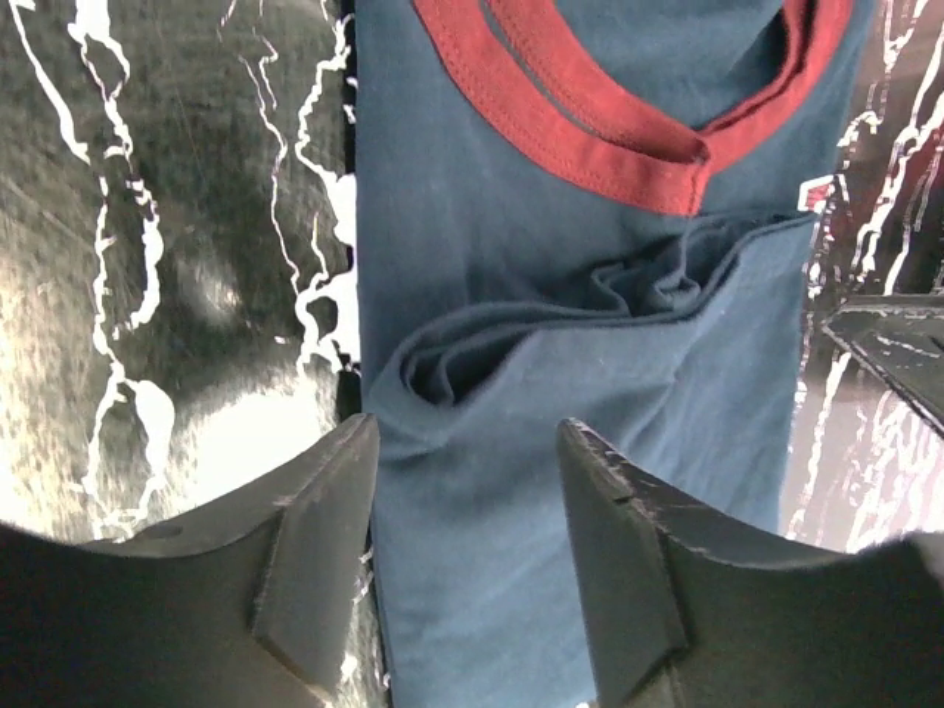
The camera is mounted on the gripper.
Q: With respect to the gripper, is the navy fabric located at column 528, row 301 located on the left or on the right?
A: right
Q: Report the distance the navy fabric lies ahead of the fingertips along the gripper's heading.
A: 6.1 centimeters
